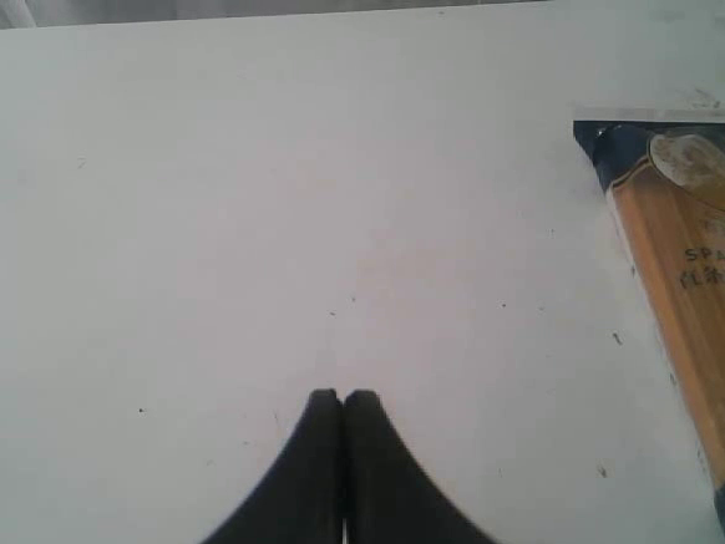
What's the remaining forward stroke to the spaghetti packet seen at (678,249)? (in millimeters) Answer in JSON.

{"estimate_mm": 194}

Camera view: the spaghetti packet seen at (678,249) left or right of the gripper? Answer in JSON.

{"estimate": "right"}

